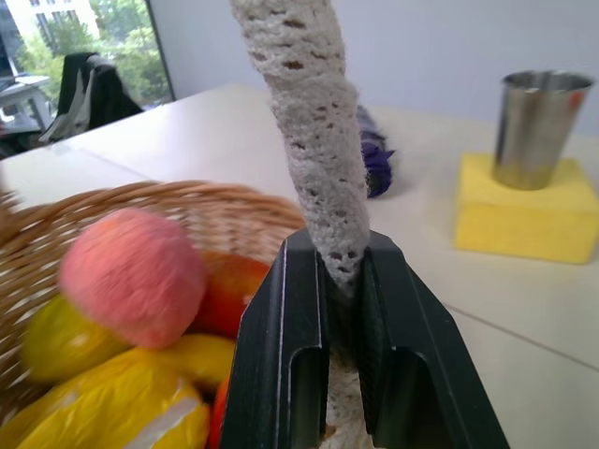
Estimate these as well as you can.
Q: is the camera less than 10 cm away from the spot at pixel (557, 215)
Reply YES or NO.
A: NO
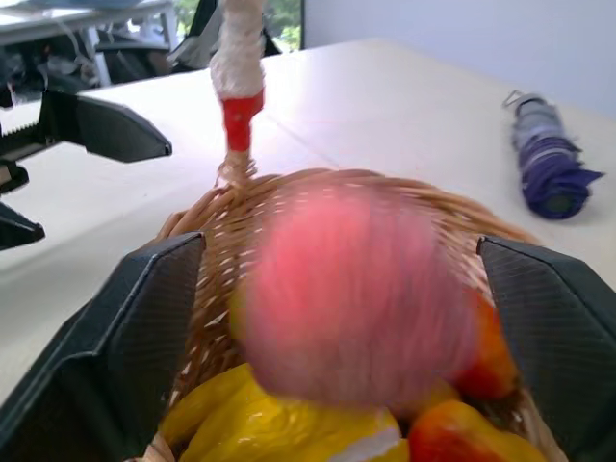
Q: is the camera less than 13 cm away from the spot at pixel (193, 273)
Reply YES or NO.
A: YES
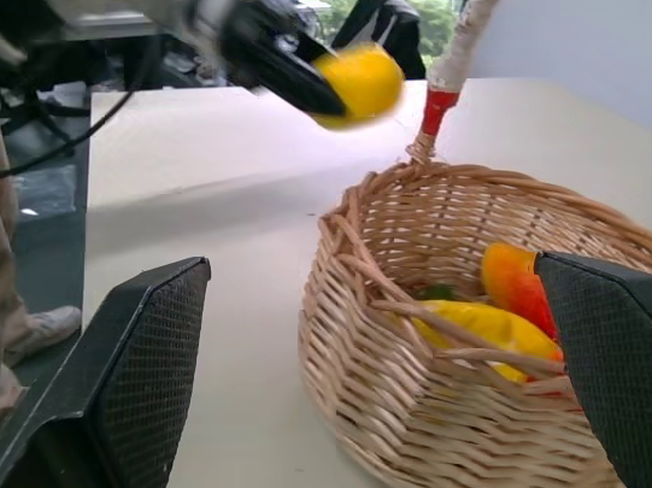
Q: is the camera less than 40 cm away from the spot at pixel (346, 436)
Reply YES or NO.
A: YES
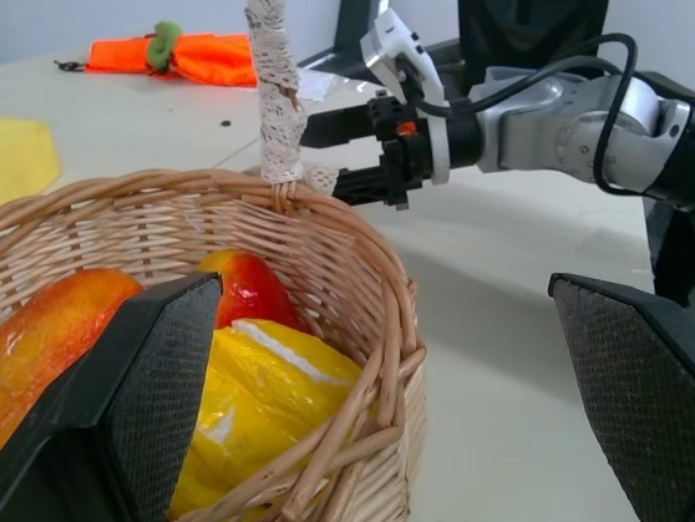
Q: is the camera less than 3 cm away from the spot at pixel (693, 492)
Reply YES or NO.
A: NO
